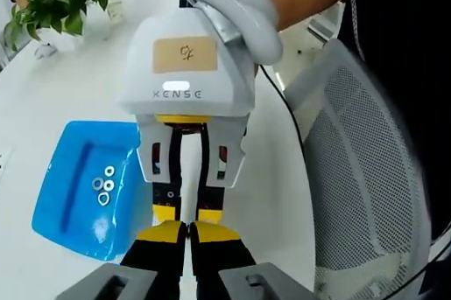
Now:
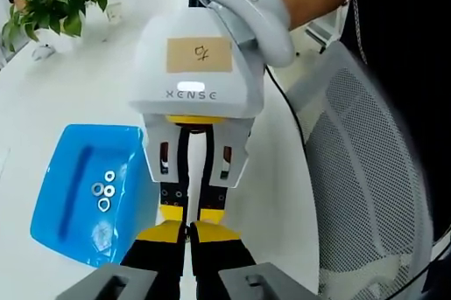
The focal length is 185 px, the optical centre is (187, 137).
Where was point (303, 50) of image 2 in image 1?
[305, 48]
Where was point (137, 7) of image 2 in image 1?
[138, 5]
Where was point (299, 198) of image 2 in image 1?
[296, 195]
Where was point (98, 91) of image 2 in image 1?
[99, 89]
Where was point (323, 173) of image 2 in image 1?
[320, 171]
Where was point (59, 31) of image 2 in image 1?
[60, 30]
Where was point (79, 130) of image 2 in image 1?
[80, 127]
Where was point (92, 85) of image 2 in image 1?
[93, 83]
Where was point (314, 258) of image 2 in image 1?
[310, 255]
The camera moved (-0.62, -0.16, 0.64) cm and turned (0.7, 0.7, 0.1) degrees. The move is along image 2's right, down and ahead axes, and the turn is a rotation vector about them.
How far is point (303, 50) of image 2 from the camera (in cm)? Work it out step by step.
Same point in image 1: (305, 48)
Lens distortion: too large to triangulate
Depth ~ 191.3 cm
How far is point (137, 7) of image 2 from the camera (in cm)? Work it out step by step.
Same point in image 1: (138, 5)
Lens distortion: too large to triangulate
Depth ~ 71.9 cm
